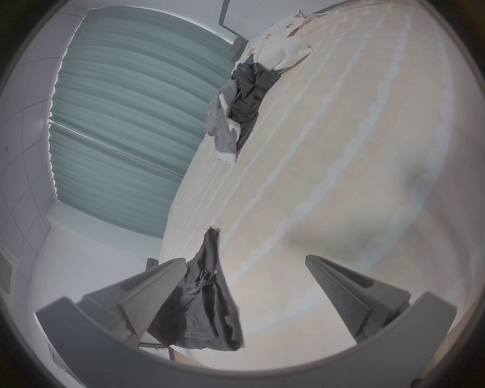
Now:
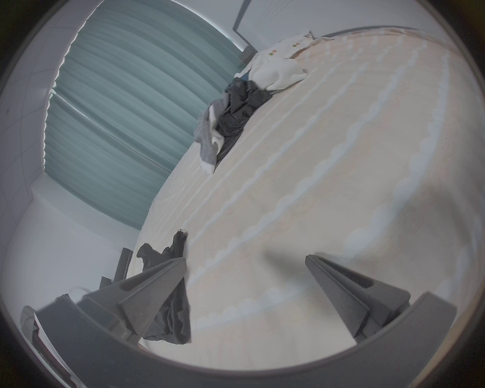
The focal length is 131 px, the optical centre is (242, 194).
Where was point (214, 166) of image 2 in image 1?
[235, 154]
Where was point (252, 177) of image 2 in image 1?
[287, 152]
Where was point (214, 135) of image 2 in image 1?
[230, 123]
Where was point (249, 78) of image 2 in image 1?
[255, 60]
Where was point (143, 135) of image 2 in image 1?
[150, 144]
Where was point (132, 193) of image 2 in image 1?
[149, 203]
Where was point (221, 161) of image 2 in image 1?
[242, 147]
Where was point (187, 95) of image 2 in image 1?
[187, 97]
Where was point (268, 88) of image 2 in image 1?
[276, 68]
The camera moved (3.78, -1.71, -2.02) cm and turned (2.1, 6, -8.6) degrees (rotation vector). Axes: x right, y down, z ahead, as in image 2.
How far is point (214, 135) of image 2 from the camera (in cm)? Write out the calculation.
In image 1: (230, 123)
Lens distortion: too large to triangulate
Estimated depth ≈ 32.6 cm
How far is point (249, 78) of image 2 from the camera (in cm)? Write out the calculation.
In image 1: (255, 60)
Lens distortion: too large to triangulate
Estimated depth ≈ 30.1 cm
